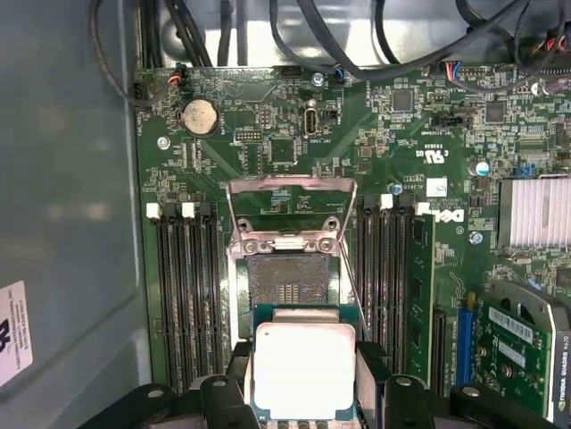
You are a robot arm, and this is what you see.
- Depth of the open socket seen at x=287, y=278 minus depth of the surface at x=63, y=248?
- Approximately 8.1cm
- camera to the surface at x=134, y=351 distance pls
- Approximately 21.8cm
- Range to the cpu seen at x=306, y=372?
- Approximately 14.9cm
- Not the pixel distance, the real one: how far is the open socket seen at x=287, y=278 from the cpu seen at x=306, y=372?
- Approximately 8.0cm
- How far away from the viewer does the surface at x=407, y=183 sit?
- Approximately 22.3cm
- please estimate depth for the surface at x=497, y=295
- Approximately 20.0cm
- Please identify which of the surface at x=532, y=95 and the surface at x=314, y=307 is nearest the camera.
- The surface at x=314, y=307
